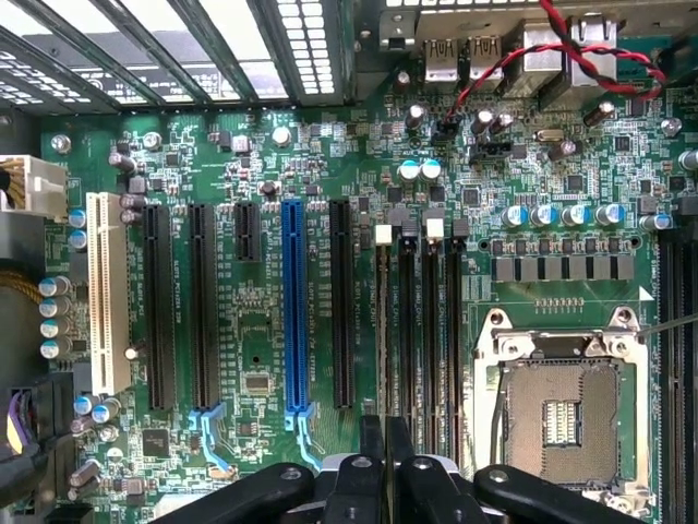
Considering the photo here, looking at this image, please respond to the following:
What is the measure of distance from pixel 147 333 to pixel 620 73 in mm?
234

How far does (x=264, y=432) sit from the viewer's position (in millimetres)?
194

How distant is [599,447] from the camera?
18.9 cm

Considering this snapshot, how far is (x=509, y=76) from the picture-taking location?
6.84 inches

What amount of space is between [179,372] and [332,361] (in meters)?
0.070

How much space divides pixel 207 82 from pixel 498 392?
17.8cm

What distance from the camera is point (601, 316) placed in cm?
18.9

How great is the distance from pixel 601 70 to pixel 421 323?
0.395ft

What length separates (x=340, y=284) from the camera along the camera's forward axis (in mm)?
188

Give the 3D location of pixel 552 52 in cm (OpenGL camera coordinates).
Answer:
(7.7, 8.1, -16.0)

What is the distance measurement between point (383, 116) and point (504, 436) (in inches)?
5.99

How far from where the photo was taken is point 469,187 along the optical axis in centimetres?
19.0

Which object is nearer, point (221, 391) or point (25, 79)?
point (25, 79)

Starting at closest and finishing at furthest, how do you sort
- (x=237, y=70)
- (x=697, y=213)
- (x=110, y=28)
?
(x=110, y=28), (x=237, y=70), (x=697, y=213)

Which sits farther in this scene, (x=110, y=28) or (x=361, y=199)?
(x=361, y=199)

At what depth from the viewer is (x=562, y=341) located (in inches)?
7.48

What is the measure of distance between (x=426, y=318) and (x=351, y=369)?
0.040 metres

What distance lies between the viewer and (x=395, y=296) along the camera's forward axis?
0.190 meters

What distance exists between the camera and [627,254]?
0.606 ft

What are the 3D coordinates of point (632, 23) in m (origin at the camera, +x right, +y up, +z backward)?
(0.109, 0.094, -0.163)

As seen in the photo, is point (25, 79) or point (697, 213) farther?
point (697, 213)

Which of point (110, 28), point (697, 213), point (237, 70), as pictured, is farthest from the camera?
point (697, 213)

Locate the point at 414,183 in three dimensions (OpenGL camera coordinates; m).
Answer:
(0.030, 0.037, -0.191)
